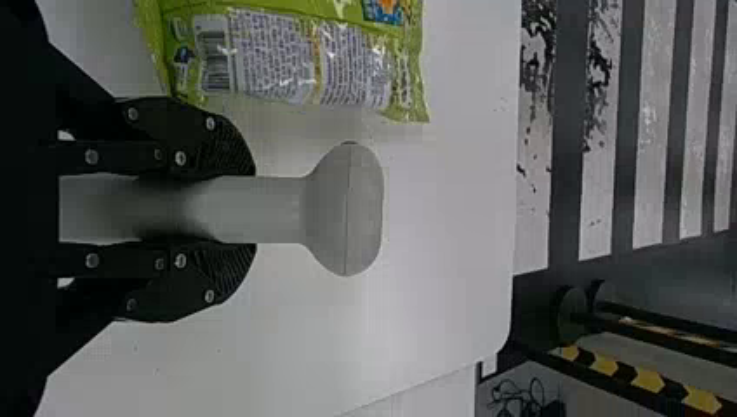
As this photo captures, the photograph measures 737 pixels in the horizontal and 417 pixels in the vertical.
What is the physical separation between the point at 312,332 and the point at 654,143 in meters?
3.13

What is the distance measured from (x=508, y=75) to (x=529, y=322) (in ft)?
5.50

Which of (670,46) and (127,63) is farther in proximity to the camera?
(670,46)

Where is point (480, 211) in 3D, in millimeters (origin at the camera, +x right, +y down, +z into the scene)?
(125, 5, 445)

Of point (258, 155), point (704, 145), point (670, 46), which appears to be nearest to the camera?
point (258, 155)

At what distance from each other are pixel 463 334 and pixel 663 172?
3.10 meters

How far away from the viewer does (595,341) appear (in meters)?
2.07

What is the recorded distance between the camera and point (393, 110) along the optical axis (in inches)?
12.82

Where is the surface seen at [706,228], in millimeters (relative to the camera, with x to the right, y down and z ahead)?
(3054, 199, 3442)

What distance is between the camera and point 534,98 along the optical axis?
5.813ft

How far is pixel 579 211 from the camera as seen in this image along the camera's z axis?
6.812 feet

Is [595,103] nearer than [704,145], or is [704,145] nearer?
[595,103]

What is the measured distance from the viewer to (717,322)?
3.79 meters

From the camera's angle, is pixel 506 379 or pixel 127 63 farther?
pixel 506 379

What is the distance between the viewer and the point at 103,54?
0.760 ft

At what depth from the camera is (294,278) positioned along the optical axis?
1.028 ft

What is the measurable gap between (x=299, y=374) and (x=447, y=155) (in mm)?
260

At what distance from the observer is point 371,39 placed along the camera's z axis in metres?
0.28

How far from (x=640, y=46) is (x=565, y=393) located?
2.21m

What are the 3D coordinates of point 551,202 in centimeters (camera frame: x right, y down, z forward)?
(89.9, -2.3, 190.7)

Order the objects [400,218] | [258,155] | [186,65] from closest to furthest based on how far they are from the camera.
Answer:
[186,65], [258,155], [400,218]

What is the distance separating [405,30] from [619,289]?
8.957ft

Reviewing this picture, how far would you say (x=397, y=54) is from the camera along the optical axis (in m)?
0.31
